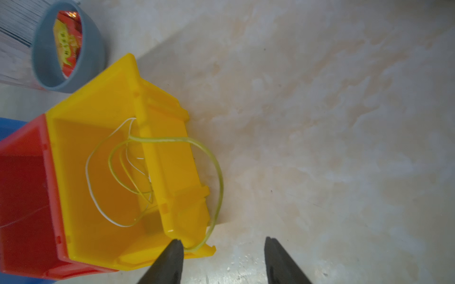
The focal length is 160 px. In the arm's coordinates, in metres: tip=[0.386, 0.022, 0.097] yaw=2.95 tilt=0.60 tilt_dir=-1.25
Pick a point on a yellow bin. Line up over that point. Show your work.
Yellow bin: at (119, 96)
Going straight down, the gripper lands at: (250, 204)
Offset right in the image ~ -0.122 m
Offset up in the image ~ 0.105 m
Image right, in the arm's axes = (cos(yaw), sin(yaw)) = (cos(2.95), sin(2.95)) = (-0.982, 0.190)
Image up, in the arm's axes = (-sin(yaw), cos(yaw)) = (-0.190, -0.982)
Move = offset right * image right + offset up * image up = -0.122 * (-0.982, 0.190) + 0.105 * (-0.190, -0.982) = (0.100, -0.126) m
Goal = tip + move = (0.386, 0.022) + (0.100, -0.126) = (0.486, -0.104) m
Distance to move = sqrt(0.100**2 + (-0.126)**2) = 0.161 m
Lined up to begin with (within 0.02 m)? 0.161 >= 0.02, so no
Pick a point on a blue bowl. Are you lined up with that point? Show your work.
Blue bowl: at (90, 64)
Going straight down, the gripper lands at: (250, 204)
Offset right in the image ~ -0.210 m
Offset up in the image ~ 0.166 m
Image right, in the arm's axes = (cos(yaw), sin(yaw)) = (cos(2.95), sin(2.95)) = (-0.982, 0.190)
Image up, in the arm's axes = (-sin(yaw), cos(yaw)) = (-0.190, -0.982)
Move = offset right * image right + offset up * image up = -0.210 * (-0.982, 0.190) + 0.166 * (-0.190, -0.982) = (0.175, -0.203) m
Goal = tip + move = (0.386, 0.022) + (0.175, -0.203) = (0.561, -0.181) m
Distance to move = sqrt(0.175**2 + (-0.203)**2) = 0.268 m
Lined up (within 0.02 m)? 0.268 >= 0.02, so no
